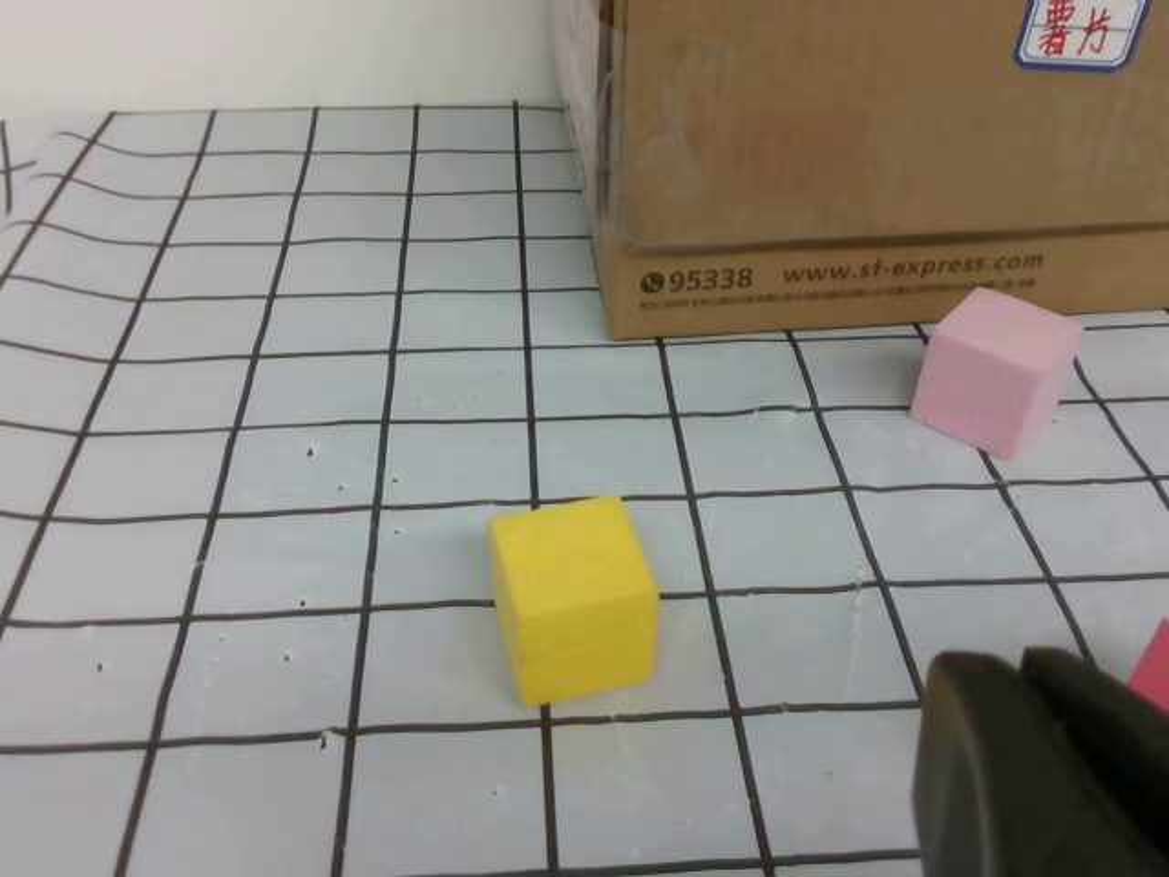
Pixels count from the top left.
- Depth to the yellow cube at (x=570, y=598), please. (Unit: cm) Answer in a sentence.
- In this image, the depth of the yellow cube at (x=570, y=598) is roughly 26 centimeters.
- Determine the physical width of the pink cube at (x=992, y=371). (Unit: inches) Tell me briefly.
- Edge to edge, the pink cube at (x=992, y=371) spans 2 inches.
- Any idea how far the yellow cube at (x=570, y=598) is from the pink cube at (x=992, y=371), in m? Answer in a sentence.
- The estimated distance from the pink cube at (x=992, y=371) to the yellow cube at (x=570, y=598) is 0.16 meters.
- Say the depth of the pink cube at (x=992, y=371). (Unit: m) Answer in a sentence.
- Measured from the camera, the pink cube at (x=992, y=371) is 0.34 meters away.
